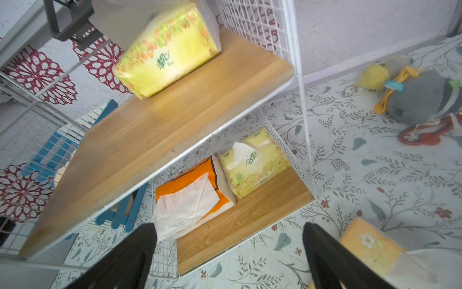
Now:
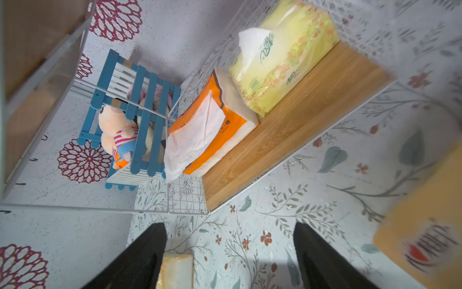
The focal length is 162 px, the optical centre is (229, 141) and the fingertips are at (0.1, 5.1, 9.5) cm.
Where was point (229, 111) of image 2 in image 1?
[221, 194]
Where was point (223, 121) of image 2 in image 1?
[217, 201]
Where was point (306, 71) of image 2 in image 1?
[271, 178]
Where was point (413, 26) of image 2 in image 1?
[323, 172]
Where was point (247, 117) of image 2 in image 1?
[230, 198]
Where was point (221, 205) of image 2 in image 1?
[193, 270]
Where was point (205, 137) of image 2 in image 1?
[198, 209]
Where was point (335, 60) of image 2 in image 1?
[287, 176]
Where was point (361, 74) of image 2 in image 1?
[300, 191]
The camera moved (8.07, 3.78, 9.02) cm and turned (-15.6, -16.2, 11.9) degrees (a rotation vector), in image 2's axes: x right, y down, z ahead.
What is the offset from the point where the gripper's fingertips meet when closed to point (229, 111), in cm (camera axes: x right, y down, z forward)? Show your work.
Same point in image 1: (221, 194)
Lens distortion: small
With the camera's turn undone = (221, 194) rotated by (15.6, 16.2, -11.9) degrees = (273, 145)
Parallax in x = 273 − 229 = 44 px
Pixels from centre = 273 − 229 = 44 px
Depth = (focal length × move right − pixels from centre × move ahead) ÷ parallax = (162 × 8.07 − 44 × 9.02) ÷ 44 = (1307.34 − 396.88) ÷ 44 = 910.46 ÷ 44 = 20.7 cm
Right of the camera ≈ 0.1 cm
Down from the camera ≈ -3.7 cm
From the fingertips = (right, down, depth) − fingertips = (0.1, -3.7, 20.7) − (0.1, 5.1, 9.5) = (0.0, -8.8, 11.2) cm
Would closing now pinch that exact spot? no
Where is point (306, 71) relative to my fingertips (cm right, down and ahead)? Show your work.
Same point in image 1: (271, 178)
Lens distortion: small, but non-square pixels can throw off triangulation
Depth ≈ 20.8 cm
Right of the camera ≈ 10.0 cm
Down from the camera ≈ -8.4 cm
From the fingertips = (right, down, depth) − fingertips = (10.0, -8.4, 20.8) − (0.1, 5.1, 9.5) = (9.9, -13.5, 11.3) cm
Would closing now pinch that exact spot? no
